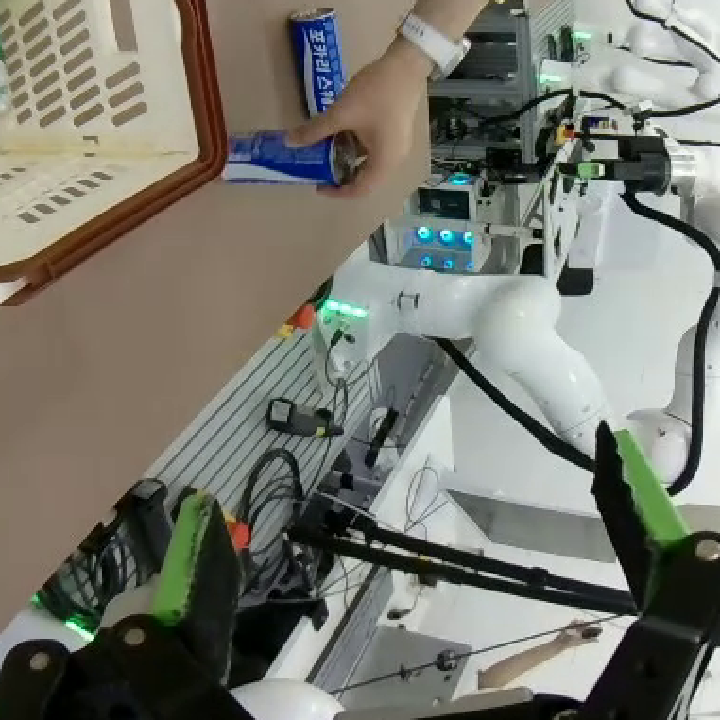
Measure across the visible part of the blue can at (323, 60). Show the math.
True span ≈ 5.3 cm
Endpoints: (296, 66), (341, 57)
Span in pixels = sqrt((341 - 296)^2 + (66 - 57)^2) = 46 px
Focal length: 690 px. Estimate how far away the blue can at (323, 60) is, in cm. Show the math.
Depth = focal length * true span / span in pixels = 690 * 5.3 / 46 = 79.5 cm
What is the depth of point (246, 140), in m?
0.645
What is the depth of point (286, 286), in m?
0.839
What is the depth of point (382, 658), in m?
1.304
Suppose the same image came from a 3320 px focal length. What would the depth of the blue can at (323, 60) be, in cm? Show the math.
Depth = focal length * true span / span in pixels = 3320 * 5.3 / 46 = 382.5 cm
